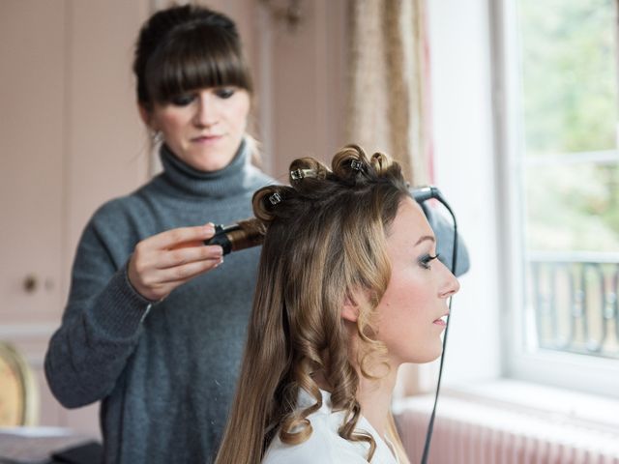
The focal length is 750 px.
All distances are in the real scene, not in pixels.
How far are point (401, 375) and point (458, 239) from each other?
1146 millimetres

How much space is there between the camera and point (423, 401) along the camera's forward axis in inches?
97.4

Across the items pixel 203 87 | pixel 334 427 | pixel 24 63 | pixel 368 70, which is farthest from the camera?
pixel 24 63

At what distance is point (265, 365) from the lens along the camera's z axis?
1070 mm

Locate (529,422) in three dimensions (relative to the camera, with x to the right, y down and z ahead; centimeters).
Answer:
(62, 54, 212)

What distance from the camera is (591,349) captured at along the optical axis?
2672mm

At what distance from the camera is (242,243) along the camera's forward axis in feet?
3.95

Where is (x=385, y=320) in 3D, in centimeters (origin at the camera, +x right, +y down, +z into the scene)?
(11, 13, 108)

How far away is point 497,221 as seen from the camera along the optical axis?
2.71 meters

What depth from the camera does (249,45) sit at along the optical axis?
3438 millimetres

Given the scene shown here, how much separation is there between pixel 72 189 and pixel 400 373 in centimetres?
166

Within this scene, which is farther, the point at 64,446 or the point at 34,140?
the point at 34,140

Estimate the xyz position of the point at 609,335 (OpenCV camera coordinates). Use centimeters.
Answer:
(105, 36, 263)

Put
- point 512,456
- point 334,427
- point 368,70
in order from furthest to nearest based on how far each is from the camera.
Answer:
point 368,70
point 512,456
point 334,427

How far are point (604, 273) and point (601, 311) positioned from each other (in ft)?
0.46

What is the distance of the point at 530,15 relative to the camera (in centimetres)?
274

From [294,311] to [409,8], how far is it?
5.55 feet

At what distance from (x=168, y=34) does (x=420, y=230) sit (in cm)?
64

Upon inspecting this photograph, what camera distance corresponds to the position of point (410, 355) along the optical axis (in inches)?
42.5

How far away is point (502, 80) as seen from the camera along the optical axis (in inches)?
106

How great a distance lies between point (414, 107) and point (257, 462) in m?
1.64

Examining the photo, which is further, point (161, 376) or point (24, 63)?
point (24, 63)

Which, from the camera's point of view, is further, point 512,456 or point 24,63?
point 24,63
